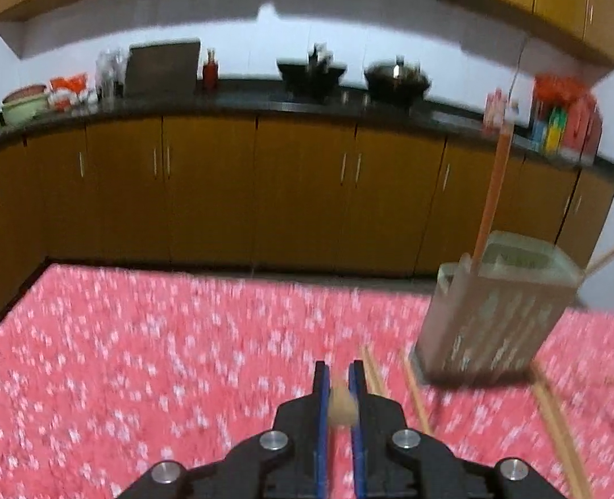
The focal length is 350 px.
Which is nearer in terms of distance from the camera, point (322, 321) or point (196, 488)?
point (196, 488)

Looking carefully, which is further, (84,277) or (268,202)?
(268,202)

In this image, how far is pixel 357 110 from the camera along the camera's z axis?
1285mm

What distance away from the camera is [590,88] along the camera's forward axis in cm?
151.1

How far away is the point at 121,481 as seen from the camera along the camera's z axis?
19.4 centimetres

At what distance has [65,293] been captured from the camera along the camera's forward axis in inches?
14.98

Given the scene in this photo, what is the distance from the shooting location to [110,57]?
4.750ft

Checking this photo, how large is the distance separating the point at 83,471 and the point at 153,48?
1931 millimetres

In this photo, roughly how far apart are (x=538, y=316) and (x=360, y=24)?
5.884 feet

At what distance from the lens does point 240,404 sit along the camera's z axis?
0.279 meters

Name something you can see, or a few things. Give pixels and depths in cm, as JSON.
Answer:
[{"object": "tablecloth", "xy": [124, 370], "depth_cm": 29.1}]

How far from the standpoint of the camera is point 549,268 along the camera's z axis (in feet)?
0.933

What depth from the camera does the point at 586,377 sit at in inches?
12.48

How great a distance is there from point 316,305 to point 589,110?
6.618 feet

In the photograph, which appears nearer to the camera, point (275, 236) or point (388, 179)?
point (388, 179)

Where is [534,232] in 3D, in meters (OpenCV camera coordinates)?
(1.141, -0.113, 1.503)

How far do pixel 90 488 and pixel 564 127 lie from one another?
2.259m

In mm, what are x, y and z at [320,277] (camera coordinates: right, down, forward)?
(64, 129, 1607)
